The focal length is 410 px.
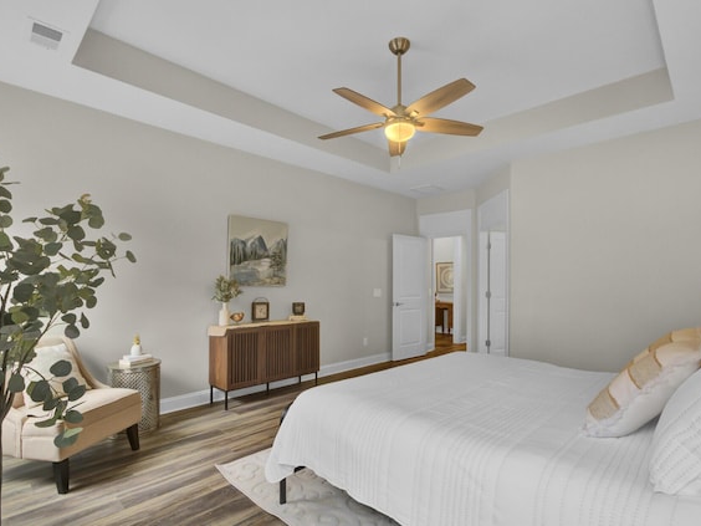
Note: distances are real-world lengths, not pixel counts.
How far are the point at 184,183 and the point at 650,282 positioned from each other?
451 cm

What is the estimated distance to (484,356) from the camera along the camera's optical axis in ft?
10.8

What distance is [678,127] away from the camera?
3.63 metres

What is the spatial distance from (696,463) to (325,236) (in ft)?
14.5

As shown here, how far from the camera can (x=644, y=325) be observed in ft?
12.3

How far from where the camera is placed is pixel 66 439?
0.92m

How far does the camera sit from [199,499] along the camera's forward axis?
239cm

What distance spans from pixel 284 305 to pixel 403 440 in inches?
129

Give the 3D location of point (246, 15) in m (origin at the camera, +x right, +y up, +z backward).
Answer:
(-0.67, 1.61, -2.70)

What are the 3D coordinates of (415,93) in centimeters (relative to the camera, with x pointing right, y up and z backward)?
(59, 151, -368)

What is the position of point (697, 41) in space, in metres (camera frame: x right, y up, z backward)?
(2.13, 1.36, -2.48)

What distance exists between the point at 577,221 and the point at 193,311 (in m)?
4.00

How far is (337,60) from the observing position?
3.20 metres

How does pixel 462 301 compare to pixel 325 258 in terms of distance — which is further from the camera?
pixel 462 301

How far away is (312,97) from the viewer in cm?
384

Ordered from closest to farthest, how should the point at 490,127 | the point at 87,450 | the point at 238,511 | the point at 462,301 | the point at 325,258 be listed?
the point at 238,511, the point at 87,450, the point at 490,127, the point at 325,258, the point at 462,301

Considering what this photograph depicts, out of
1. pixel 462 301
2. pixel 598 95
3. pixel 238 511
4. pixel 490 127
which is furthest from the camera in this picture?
pixel 462 301

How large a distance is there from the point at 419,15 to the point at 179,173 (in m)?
2.63

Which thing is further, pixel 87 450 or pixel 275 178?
pixel 275 178

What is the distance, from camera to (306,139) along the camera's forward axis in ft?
14.1

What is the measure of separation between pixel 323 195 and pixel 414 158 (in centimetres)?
123

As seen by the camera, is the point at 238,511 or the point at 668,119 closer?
the point at 238,511

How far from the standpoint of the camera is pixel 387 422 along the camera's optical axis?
6.16 feet
